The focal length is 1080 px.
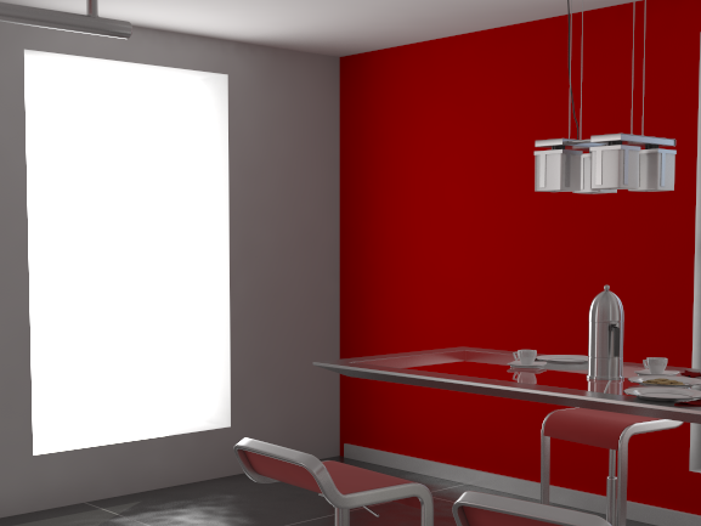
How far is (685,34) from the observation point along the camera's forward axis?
17.3 ft

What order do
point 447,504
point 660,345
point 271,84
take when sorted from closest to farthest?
point 660,345, point 447,504, point 271,84

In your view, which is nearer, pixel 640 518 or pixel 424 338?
pixel 640 518

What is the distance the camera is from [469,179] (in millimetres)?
6250

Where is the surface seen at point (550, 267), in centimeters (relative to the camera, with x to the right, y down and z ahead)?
(108, 3, 585)

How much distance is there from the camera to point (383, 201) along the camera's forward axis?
6756 millimetres

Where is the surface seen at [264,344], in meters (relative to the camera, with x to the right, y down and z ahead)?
(-0.53, 0.50, 6.63)

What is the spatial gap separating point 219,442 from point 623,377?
3.56 m

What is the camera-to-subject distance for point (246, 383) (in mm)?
6530

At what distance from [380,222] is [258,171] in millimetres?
834

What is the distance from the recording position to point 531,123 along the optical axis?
5.93 metres

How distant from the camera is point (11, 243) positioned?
17.9ft

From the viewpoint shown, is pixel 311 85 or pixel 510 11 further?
pixel 311 85

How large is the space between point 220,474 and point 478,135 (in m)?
2.51

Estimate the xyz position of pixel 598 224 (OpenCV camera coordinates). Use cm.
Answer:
(128, -20, 563)

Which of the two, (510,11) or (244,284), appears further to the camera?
(244,284)

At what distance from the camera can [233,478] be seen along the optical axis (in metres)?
6.39

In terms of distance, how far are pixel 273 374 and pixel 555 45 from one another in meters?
2.57

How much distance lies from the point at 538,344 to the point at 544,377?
102 inches

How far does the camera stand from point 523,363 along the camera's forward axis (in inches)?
142

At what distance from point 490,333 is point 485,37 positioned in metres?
1.67

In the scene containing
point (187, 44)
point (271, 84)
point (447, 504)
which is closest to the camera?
point (447, 504)

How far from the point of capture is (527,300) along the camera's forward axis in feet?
19.6
